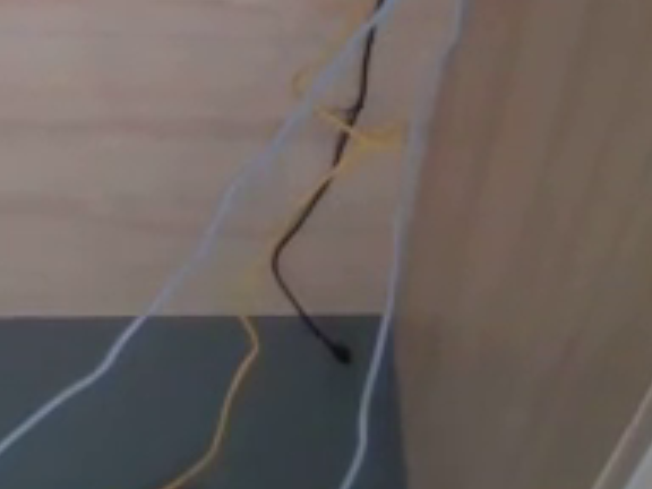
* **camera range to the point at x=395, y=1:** 92.7 cm
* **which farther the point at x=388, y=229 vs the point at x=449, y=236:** the point at x=388, y=229
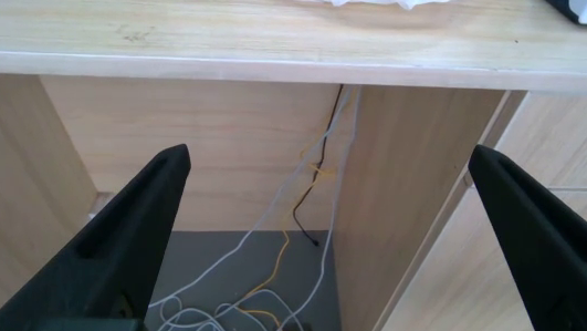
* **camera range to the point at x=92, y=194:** 106.7 cm
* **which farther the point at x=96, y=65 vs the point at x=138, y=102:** the point at x=138, y=102
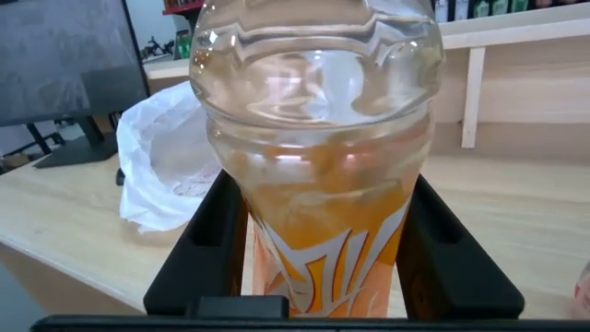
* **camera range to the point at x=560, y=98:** 47.4 cm
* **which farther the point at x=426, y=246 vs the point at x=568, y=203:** the point at x=568, y=203
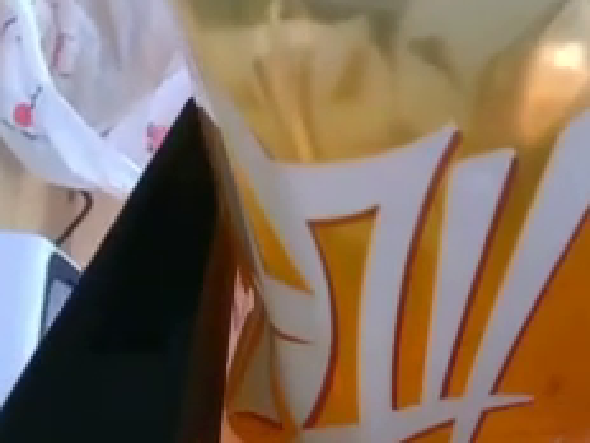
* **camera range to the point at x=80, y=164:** 53.0 cm
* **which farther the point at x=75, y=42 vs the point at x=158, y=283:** the point at x=75, y=42
